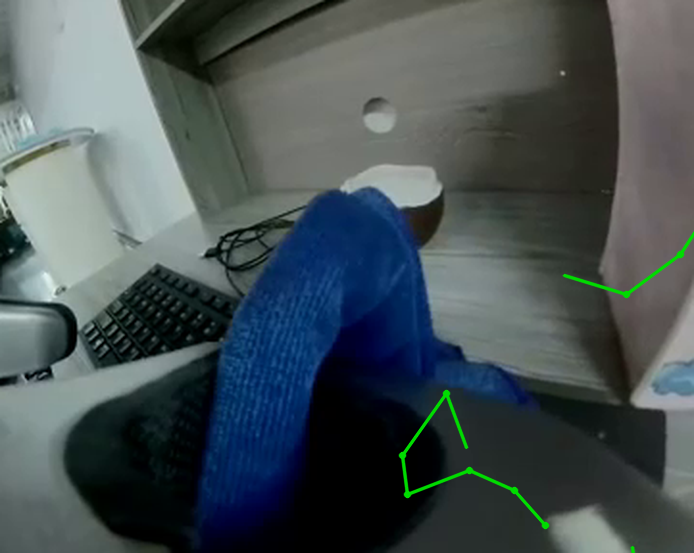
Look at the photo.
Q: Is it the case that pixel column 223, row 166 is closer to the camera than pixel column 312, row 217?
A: No.
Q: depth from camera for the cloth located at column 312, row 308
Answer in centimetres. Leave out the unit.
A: 8
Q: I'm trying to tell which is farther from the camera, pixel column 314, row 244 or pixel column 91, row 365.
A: pixel column 91, row 365
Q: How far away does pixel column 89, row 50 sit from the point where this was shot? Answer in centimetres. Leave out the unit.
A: 59
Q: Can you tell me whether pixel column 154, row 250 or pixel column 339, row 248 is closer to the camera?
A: pixel column 339, row 248
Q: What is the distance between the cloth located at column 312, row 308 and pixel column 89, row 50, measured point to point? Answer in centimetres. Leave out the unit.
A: 136
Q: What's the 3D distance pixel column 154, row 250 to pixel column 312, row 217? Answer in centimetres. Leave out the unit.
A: 44
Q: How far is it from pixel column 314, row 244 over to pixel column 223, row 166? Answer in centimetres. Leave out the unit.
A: 51
